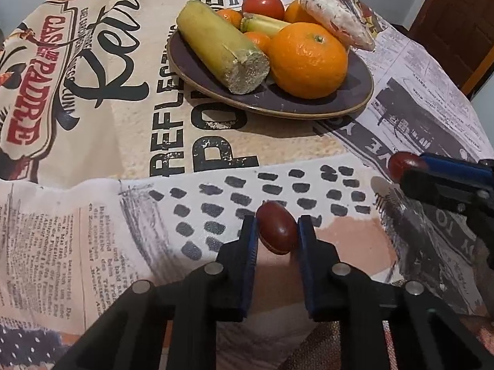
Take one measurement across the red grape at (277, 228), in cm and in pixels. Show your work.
Real span ~ 2.9 cm
Edges: (273, 201), (281, 255)
Span in the image = sqrt((281 - 273)**2 + (255 - 201)**2) = 55 px
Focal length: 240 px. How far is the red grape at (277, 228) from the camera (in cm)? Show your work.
Depth = focal length * real span / span in the image = 240 * 2.9 / 55 = 12.7 cm
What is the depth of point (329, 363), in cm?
8.4
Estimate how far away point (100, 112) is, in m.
0.144
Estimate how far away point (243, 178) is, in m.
0.144
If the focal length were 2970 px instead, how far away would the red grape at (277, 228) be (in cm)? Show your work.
Depth = focal length * real span / span in the image = 2970 * 2.9 / 55 = 156.6 cm
